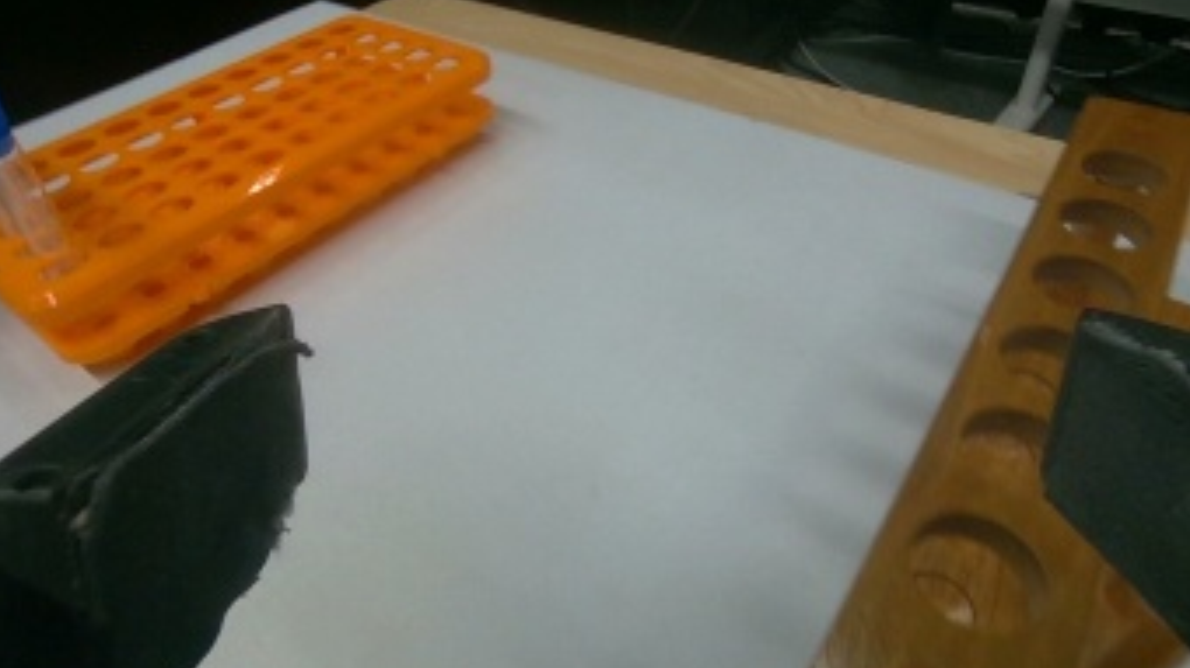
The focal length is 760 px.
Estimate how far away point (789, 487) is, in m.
0.247
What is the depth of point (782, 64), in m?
1.858
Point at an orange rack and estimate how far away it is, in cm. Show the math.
Position in the image: (194, 183)
Edges: (0, 297), (457, 47)
Apparent size = √((457 - 0)² + (297 - 47)²) = 521 px
Actual size ≈ 23.9 cm
Depth = focal length × actual size / apparent size = 760 × 23.9 / 521 = 34.9 cm
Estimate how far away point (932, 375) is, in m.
0.278
